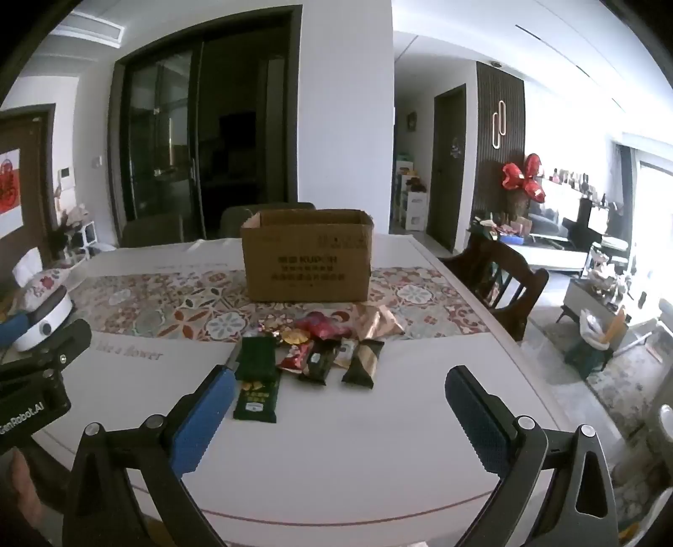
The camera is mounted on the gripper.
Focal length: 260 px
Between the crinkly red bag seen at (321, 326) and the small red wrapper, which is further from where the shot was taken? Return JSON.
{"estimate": "crinkly red bag"}

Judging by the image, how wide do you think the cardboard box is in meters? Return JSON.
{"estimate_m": 0.227}

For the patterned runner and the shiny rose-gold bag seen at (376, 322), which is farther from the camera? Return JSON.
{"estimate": "patterned runner"}

